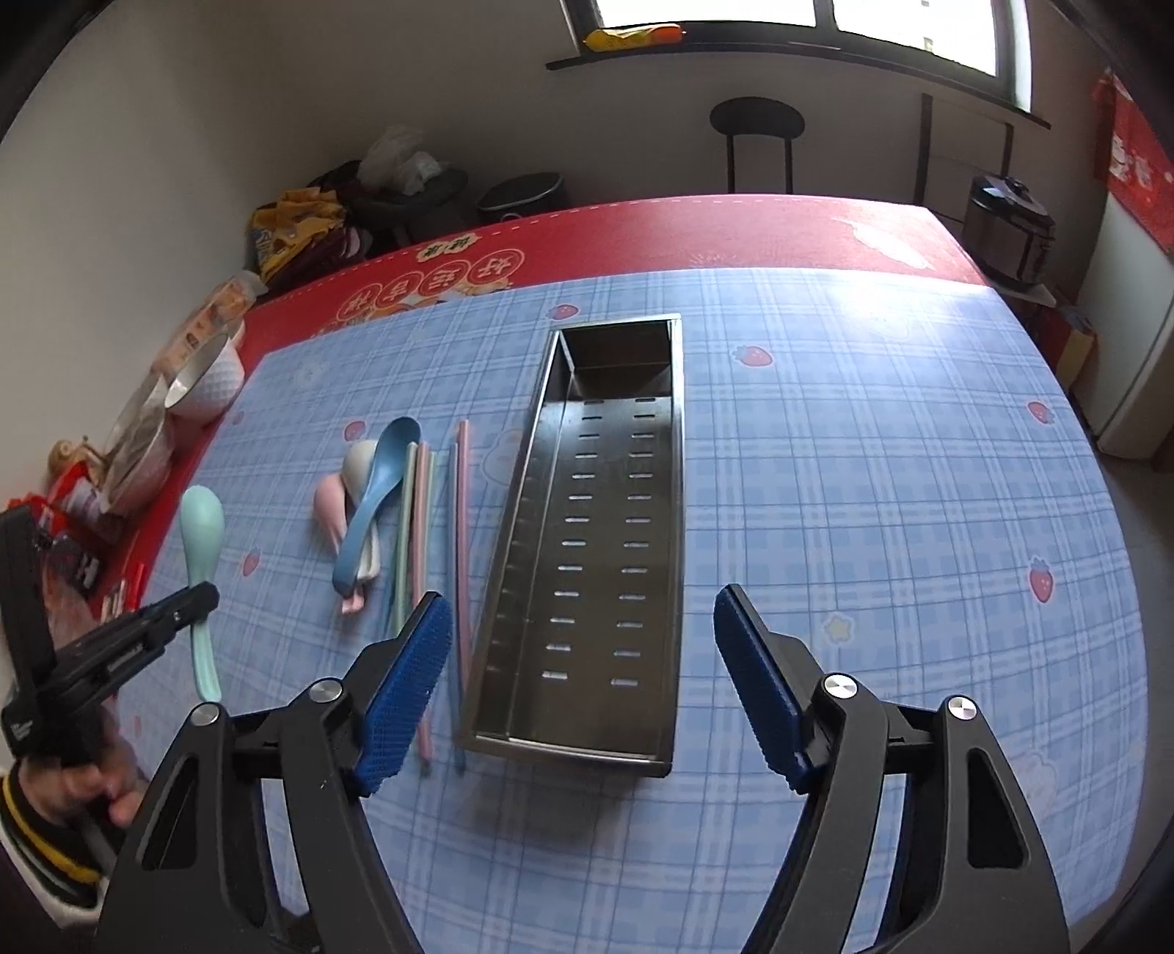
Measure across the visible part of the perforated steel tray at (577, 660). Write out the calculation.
Actual size ~ 9.4 cm
Edges: (499, 529), (681, 547)
Size in pixels = sqrt((681 - 499)**2 + (547 - 529)**2) = 183 px
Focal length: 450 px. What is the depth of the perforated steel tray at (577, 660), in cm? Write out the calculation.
Depth = focal length * actual size / size in pixels = 450 * 9.4 / 183 = 23.1 cm
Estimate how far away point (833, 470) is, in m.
0.251
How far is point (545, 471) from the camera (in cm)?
28.6
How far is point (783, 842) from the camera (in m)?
0.149
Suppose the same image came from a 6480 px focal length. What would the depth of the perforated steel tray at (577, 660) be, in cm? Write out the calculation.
Depth = focal length * actual size / size in pixels = 6480 * 9.4 / 183 = 332.9 cm
